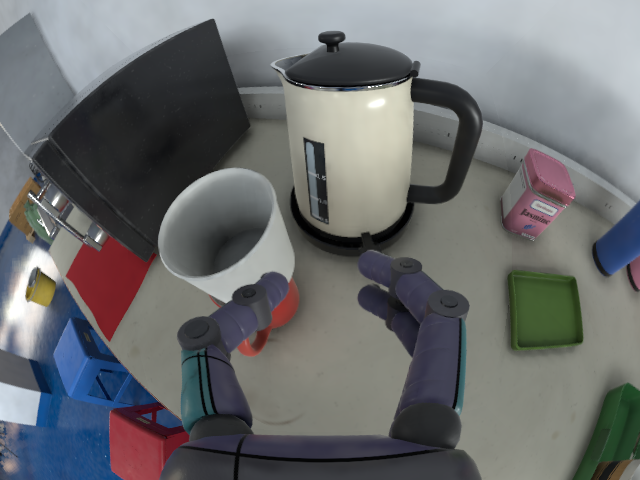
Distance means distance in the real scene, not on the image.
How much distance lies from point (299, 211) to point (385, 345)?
0.21 m

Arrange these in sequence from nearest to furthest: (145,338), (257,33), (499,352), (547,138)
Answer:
1. (499,352)
2. (145,338)
3. (547,138)
4. (257,33)

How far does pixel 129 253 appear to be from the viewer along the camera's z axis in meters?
0.37

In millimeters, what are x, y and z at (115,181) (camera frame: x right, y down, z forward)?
(-277, -79, 244)

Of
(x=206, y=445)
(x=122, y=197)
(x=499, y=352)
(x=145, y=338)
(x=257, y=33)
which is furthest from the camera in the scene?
(x=257, y=33)

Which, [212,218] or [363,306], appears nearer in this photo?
[363,306]

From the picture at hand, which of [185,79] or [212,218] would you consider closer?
[212,218]

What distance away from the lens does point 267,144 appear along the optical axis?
0.46 meters

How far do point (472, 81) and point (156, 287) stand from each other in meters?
0.64

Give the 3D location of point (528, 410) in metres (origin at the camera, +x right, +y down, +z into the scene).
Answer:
(0.267, 0.219, 0.176)

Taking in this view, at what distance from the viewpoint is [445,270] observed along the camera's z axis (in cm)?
29.3

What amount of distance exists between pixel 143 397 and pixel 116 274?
1208 millimetres

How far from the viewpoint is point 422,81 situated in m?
0.17

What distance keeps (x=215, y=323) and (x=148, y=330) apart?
343mm

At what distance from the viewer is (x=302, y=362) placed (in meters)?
0.26

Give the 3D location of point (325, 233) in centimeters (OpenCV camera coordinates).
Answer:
(0.7, -0.8, 30.8)

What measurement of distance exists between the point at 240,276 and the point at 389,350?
0.655 ft

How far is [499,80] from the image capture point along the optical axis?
11.12 inches

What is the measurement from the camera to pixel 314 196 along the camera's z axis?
26.1 centimetres

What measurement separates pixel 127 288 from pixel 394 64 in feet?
1.60

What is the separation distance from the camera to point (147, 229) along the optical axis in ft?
1.05

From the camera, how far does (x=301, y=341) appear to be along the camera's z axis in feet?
0.89

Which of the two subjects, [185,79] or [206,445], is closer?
[206,445]
